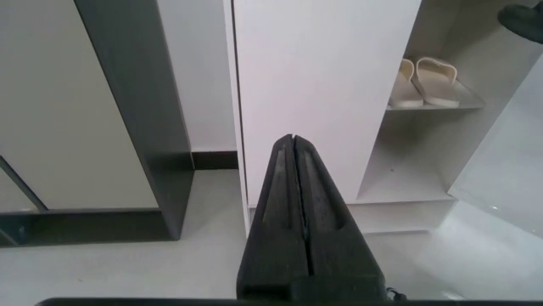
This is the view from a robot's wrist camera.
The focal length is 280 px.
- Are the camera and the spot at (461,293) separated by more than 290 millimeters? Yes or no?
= Yes.
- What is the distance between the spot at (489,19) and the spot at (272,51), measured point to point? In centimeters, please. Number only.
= 45.3
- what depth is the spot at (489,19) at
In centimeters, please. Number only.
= 51.9
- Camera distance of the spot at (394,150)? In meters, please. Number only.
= 0.731
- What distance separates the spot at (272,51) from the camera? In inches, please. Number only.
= 15.0
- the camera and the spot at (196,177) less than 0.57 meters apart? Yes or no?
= No.
